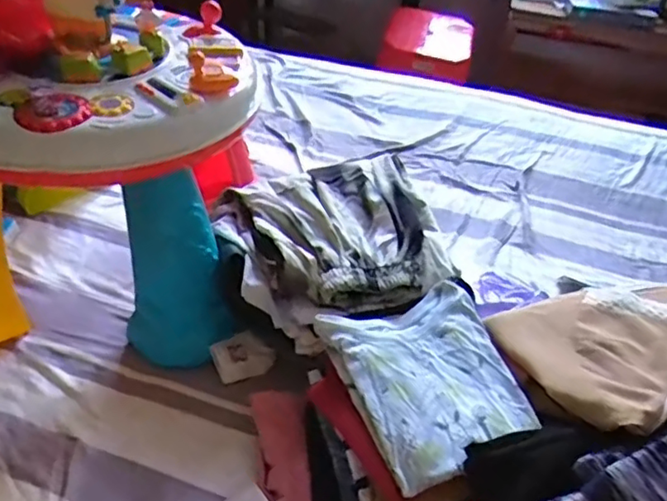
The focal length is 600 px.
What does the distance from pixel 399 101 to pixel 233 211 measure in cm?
72.7

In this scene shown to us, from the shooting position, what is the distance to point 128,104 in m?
0.619

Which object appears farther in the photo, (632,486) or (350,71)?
(350,71)

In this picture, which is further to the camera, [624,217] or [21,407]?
[624,217]

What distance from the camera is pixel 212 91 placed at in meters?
0.661

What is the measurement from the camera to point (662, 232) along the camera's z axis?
3.712 feet

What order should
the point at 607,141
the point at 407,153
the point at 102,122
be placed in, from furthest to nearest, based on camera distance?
the point at 607,141 > the point at 407,153 > the point at 102,122

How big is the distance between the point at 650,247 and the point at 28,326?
40.46 inches

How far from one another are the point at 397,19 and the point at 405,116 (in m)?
0.760

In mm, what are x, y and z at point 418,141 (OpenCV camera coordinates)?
(177, -226, 1258)

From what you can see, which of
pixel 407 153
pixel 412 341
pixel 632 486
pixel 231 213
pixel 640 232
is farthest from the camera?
pixel 407 153

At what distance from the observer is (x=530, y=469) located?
57.4 centimetres

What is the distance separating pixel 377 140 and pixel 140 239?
0.660m

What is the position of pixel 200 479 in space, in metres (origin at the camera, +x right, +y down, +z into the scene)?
(-0.138, 0.236, 0.624)

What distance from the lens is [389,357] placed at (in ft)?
2.088

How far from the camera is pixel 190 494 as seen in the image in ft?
2.003

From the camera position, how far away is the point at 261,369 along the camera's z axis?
727 mm

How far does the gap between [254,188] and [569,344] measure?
43.7 centimetres

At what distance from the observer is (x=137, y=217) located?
690 mm

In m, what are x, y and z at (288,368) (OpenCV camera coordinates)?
(-0.055, 0.141, 0.724)

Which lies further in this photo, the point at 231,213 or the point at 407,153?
the point at 407,153

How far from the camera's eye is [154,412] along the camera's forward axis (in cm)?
68.9

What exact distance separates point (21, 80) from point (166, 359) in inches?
13.92
